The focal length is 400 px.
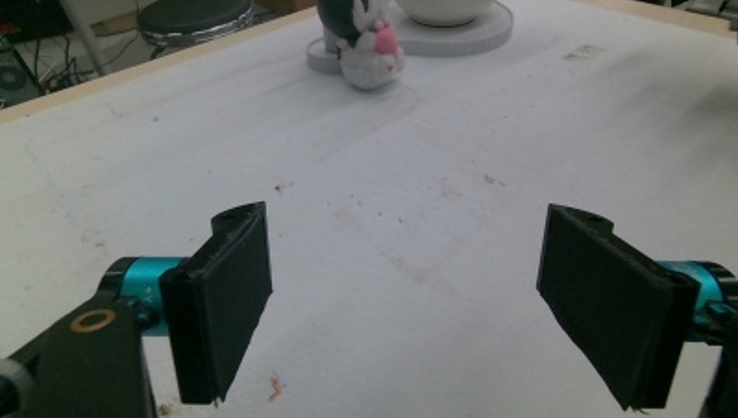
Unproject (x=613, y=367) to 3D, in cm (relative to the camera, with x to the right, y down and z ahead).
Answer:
(4.7, 3.1, 7.7)

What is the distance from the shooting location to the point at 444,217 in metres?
0.25

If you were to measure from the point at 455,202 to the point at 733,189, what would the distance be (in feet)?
0.61

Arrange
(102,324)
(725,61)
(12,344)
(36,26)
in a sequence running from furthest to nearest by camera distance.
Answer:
(36,26) > (725,61) > (12,344) > (102,324)

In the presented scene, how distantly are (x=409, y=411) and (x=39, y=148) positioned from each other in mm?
347

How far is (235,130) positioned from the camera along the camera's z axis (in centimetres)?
32.9

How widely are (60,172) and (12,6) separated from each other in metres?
1.99

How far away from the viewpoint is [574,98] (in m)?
0.35

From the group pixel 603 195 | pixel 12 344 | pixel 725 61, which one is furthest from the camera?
pixel 725 61

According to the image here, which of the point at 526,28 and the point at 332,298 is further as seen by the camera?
the point at 526,28

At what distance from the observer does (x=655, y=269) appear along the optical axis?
7.1cm

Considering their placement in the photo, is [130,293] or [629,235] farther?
[629,235]

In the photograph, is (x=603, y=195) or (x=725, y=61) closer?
(x=603, y=195)

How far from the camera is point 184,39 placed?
1026 millimetres

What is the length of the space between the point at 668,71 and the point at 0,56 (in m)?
1.71

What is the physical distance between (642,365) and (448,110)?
296 millimetres

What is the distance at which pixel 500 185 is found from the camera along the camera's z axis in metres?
0.27

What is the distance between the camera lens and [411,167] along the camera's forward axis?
0.29 m

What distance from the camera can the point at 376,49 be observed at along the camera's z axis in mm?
340

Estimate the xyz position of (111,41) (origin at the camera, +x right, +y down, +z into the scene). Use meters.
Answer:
(-1.321, -0.860, 2.036)

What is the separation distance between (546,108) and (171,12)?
44.31 inches

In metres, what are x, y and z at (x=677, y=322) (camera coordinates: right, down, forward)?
(0.052, 0.019, 0.067)

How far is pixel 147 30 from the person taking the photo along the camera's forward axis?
3.431 feet
